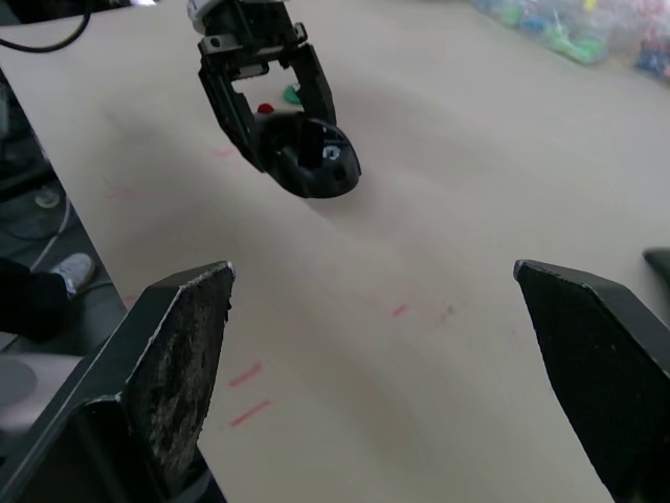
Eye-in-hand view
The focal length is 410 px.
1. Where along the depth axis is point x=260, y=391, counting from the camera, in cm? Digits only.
21.8
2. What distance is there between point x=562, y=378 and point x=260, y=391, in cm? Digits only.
16.9
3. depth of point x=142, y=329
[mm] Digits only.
63
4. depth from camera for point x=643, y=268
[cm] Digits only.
26.6
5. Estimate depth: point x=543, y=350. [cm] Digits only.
9.0
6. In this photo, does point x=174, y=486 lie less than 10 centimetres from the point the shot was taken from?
yes
